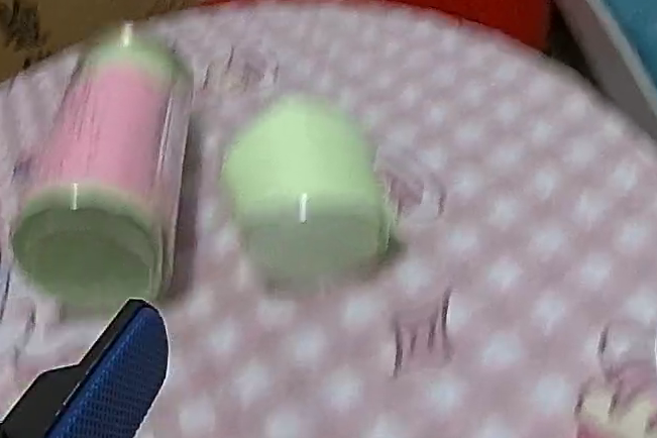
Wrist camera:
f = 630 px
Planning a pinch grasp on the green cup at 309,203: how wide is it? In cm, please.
5.4 cm
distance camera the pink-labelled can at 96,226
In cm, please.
20.9 cm
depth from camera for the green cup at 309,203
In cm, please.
21.1 cm
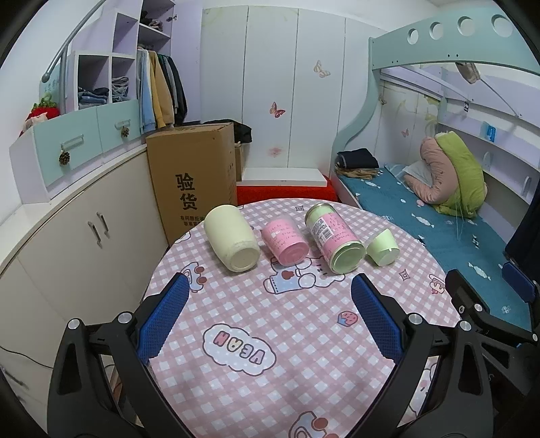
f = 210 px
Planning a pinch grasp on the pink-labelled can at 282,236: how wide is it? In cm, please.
5.9 cm
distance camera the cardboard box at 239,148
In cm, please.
136.6 cm
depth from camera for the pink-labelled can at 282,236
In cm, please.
33.9 cm
